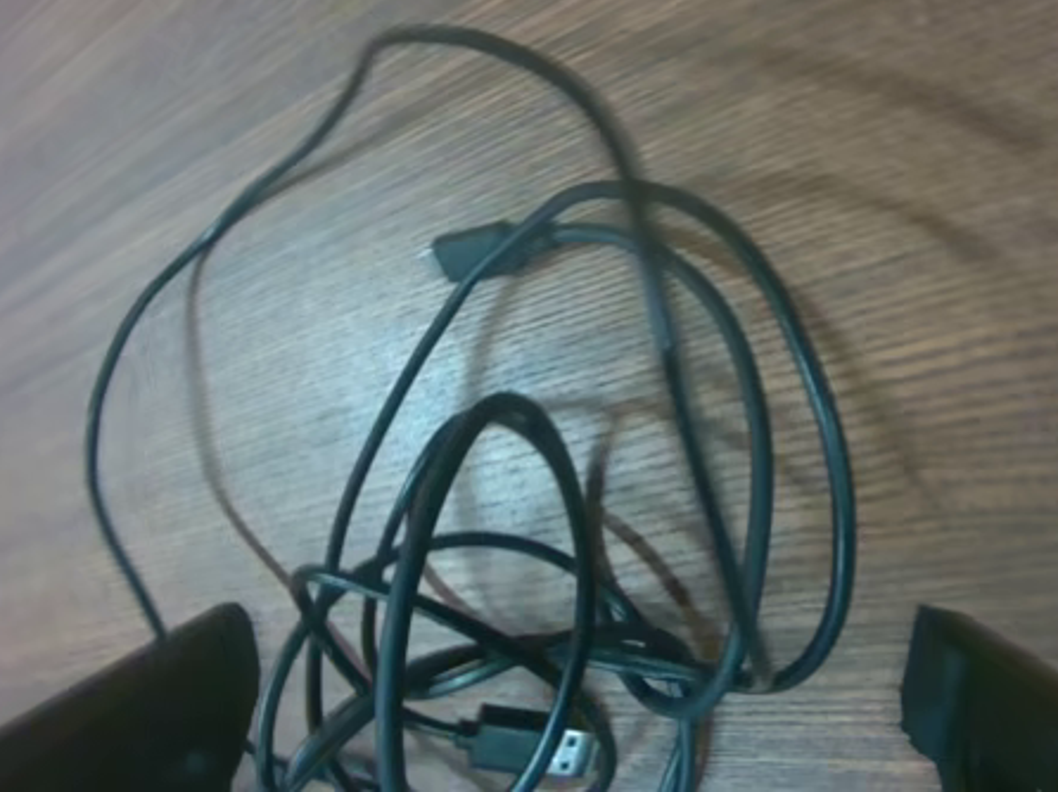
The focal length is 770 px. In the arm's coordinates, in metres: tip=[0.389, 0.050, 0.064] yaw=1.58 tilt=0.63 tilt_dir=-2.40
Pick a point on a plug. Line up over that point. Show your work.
Plug: pixel (501, 736)
Going straight down, the gripper lands at: (749, 540)
Offset right in the image ~ -0.059 m
Offset up in the image ~ -0.053 m
Image right, in the arm's axes = (cos(yaw), sin(yaw)) = (cos(1.58), sin(1.58)) = (-0.009, 1.000)
Image up, in the arm's axes = (-sin(yaw), cos(yaw)) = (-1.000, -0.009)
Move = offset right * image right + offset up * image up = -0.059 * (-0.009, 1.000) + (-0.053) * (-1.000, -0.009) = (0.054, -0.059) m
New position = tip + move = (0.389, 0.050) + (0.054, -0.059) = (0.443, -0.009) m
Distance to move = sqrt(0.054**2 + (-0.059)**2) = 0.080 m
Lined up before moving (within 0.02 m)? 0.080 >= 0.02, so no
